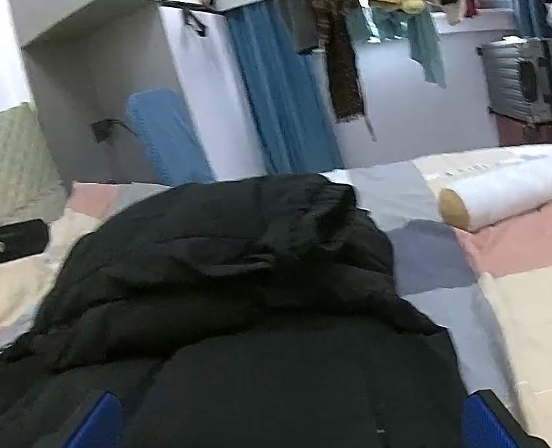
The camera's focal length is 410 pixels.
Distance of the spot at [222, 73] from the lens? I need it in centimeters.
195.4 centimeters.
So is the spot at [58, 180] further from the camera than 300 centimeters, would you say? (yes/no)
No.
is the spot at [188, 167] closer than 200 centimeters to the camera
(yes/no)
Yes.
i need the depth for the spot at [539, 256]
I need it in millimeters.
433 millimeters.
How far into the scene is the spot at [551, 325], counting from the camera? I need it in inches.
12.6 inches.
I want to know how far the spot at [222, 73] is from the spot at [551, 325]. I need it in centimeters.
192.6 centimeters.
